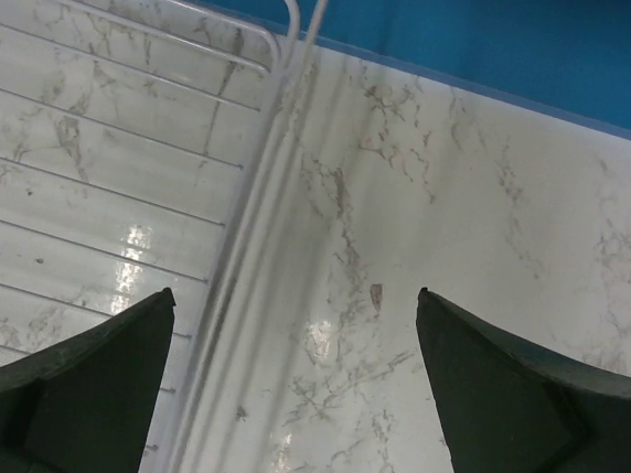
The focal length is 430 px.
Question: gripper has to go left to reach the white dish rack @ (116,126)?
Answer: yes

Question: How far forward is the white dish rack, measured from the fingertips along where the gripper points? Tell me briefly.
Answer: Approximately 11.6 centimeters.

